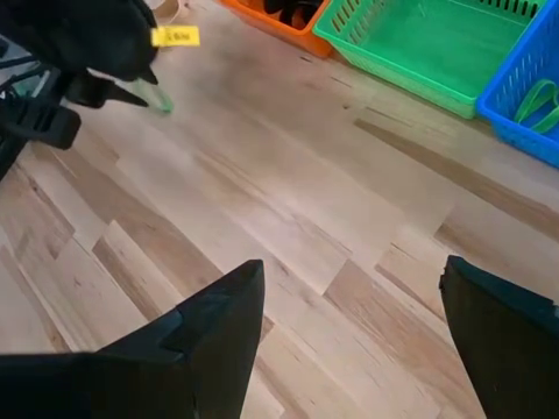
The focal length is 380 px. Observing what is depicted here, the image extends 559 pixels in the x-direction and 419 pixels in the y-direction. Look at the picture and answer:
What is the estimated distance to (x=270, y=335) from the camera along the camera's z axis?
320mm

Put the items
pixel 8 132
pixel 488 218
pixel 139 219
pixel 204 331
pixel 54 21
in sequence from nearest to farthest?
pixel 204 331
pixel 488 218
pixel 54 21
pixel 8 132
pixel 139 219

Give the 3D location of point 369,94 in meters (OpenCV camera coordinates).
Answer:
(0.080, -0.101, 0.329)

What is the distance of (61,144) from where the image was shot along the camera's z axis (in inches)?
12.79

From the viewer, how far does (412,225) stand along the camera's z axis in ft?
0.937

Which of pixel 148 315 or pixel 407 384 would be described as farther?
pixel 148 315

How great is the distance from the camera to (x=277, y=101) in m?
0.375

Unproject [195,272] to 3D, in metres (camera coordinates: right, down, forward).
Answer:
(-0.079, 0.060, 0.372)

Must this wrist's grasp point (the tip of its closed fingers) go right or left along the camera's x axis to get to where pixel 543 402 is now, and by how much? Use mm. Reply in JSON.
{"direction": "right", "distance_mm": 22}

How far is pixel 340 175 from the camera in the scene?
12.77 inches

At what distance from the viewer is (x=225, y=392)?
7.7cm

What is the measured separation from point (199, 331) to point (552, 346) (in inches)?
2.33

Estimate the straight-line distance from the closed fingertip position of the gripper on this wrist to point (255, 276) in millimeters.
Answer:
31

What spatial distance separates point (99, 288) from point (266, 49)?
1.009 feet

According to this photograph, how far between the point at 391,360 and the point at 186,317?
23.9 centimetres

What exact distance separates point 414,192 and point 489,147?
65 mm

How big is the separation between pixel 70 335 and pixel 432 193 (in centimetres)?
39.7

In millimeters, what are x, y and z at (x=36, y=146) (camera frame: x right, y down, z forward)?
(-322, -85, 544)

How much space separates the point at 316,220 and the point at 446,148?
0.398ft

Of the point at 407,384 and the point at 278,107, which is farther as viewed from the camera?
the point at 278,107

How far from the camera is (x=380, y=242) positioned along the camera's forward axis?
294mm

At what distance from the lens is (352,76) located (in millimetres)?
342

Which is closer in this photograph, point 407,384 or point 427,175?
point 407,384

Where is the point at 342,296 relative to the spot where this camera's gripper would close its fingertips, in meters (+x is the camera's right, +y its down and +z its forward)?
(0.028, 0.050, 0.192)

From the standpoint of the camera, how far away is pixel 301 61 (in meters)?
0.373

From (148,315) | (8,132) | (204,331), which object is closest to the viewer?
(204,331)

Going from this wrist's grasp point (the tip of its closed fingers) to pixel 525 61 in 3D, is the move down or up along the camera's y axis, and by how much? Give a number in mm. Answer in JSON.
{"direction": "up", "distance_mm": 117}
